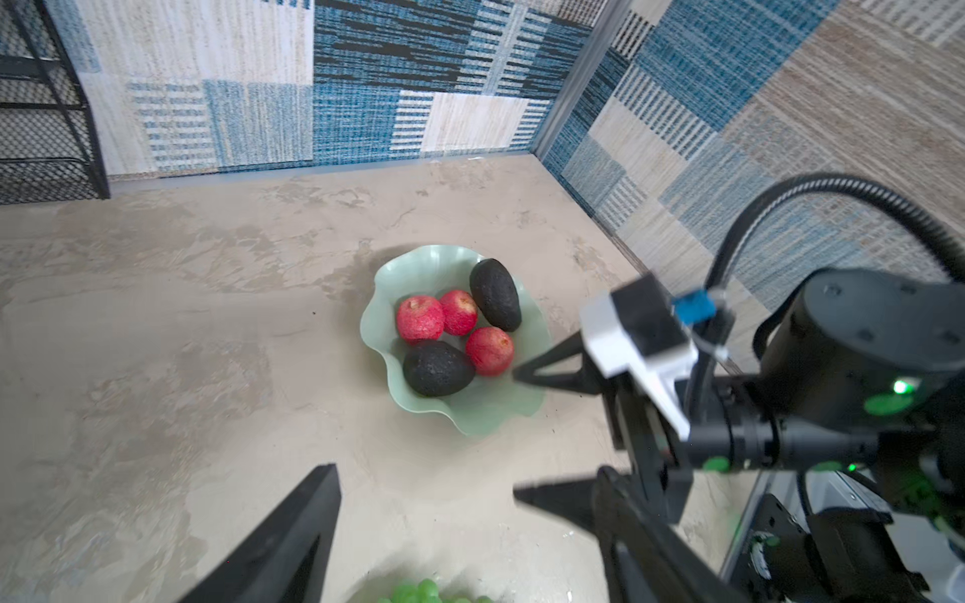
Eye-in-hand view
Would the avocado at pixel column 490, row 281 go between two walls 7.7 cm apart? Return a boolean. true
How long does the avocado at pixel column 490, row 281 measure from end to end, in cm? From one end to the other, the avocado at pixel column 490, row 281 is roughly 8.9 cm.
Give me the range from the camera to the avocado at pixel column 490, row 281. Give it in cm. The image puts the avocado at pixel column 490, row 281 at a depth of 40.7 cm.
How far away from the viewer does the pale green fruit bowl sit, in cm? The pale green fruit bowl is at a depth of 44.1 cm.
